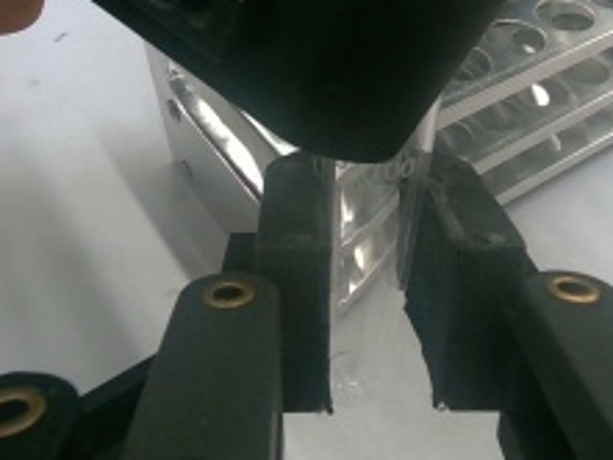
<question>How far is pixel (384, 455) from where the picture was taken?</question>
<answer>Roughly 0.175m</answer>
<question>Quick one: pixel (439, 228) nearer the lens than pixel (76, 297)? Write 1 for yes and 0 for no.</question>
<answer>1</answer>
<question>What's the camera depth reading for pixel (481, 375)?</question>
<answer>Roughly 0.082m</answer>
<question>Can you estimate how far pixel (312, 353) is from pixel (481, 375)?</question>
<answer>Roughly 0.023m</answer>
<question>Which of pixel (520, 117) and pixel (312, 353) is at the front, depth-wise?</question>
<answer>Pixel (312, 353)</answer>
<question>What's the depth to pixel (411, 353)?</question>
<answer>Roughly 0.196m</answer>
